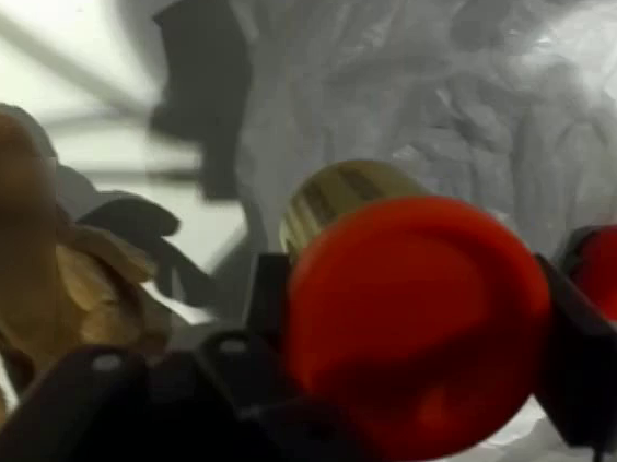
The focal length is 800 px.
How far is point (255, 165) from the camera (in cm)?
26.0
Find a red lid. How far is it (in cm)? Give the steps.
Position in the image: (418, 310)
Edges: (319, 236), (521, 406)
Apparent size = √((521 − 319)² + (406 − 236)²) = 264 px
Actual size ≈ 4.9 cm
Distance = focal length × actual size ÷ apparent size = 800 × 4.9 ÷ 264 = 14.8 cm
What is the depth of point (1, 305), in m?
0.26
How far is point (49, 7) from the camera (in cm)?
28.4
